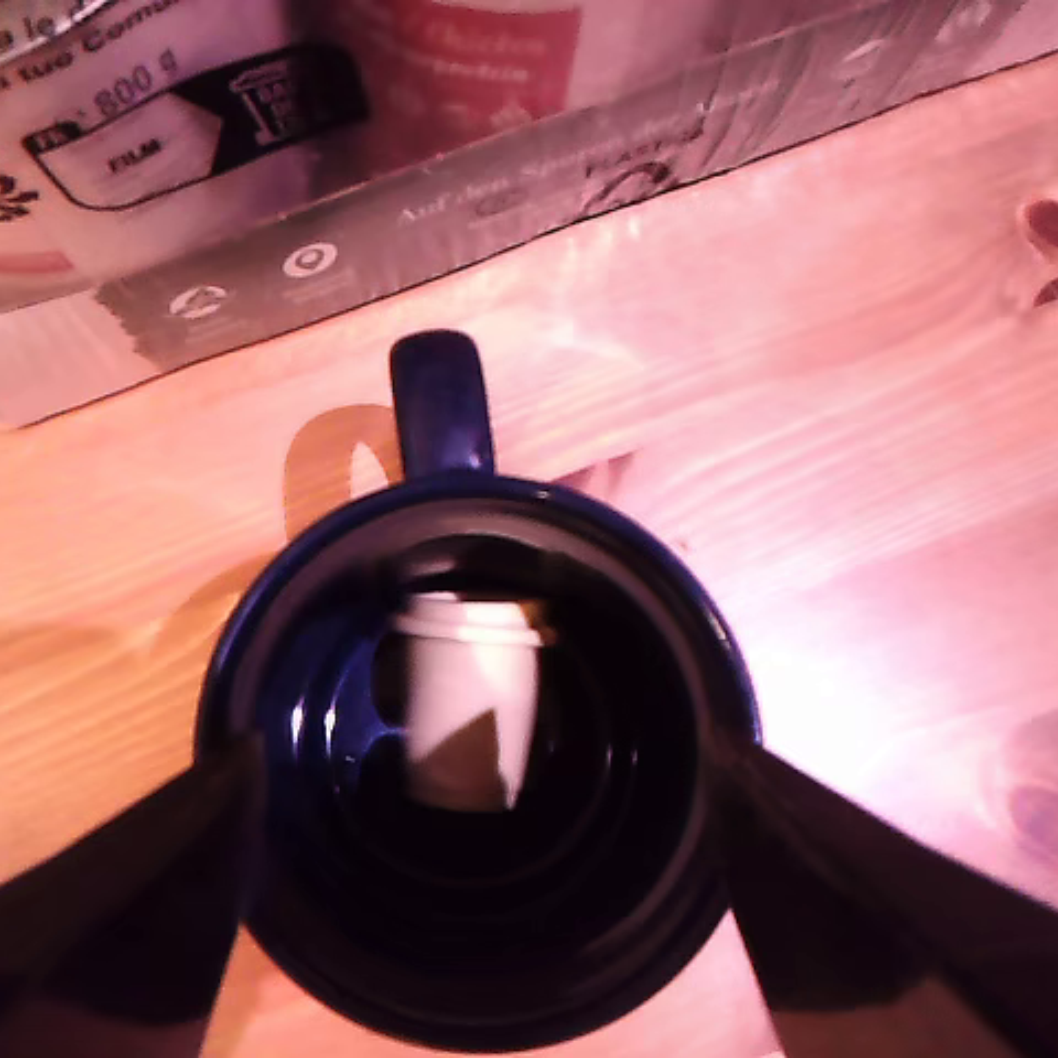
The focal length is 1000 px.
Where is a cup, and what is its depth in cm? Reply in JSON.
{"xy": [441, 408], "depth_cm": 16.2}
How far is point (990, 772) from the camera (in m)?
0.233
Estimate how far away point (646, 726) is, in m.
0.170
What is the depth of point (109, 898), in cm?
9.0
